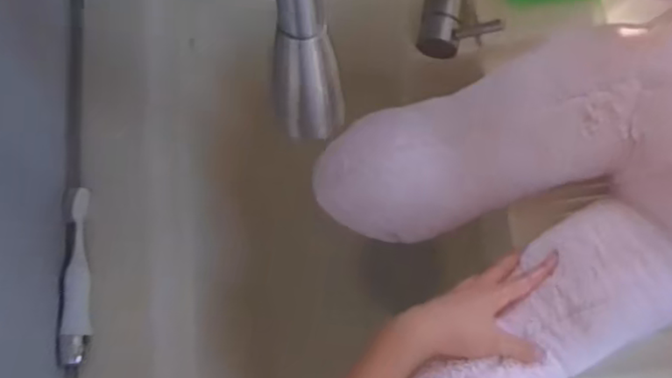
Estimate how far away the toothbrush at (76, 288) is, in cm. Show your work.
Edges: (82, 187), (72, 367)
Physical size across the view ≈ 17.2 cm
Size in the image = √((82 − 72)² + (367 − 187)²) = 180 px
Focal length ≈ 660 px
Depth = focal length × physical size ÷ size in the image = 660 × 17.2 ÷ 180 = 63.1 cm
